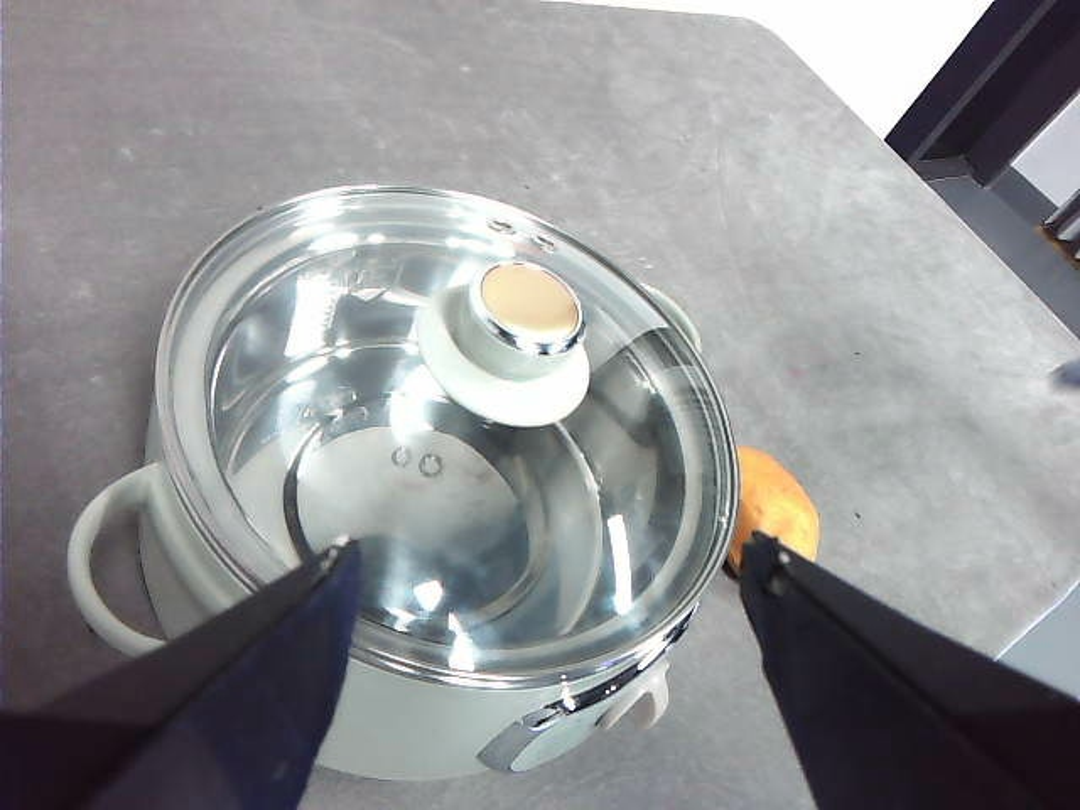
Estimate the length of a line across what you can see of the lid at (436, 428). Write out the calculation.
Physical size ≈ 23.3 cm
Edge pixels: (191, 273), (697, 594)
Size in pixels = √((697 - 191)² + (594 - 273)²) = 599 px
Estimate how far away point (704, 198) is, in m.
0.759
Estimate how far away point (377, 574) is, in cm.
37.3
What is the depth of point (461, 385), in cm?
28.0
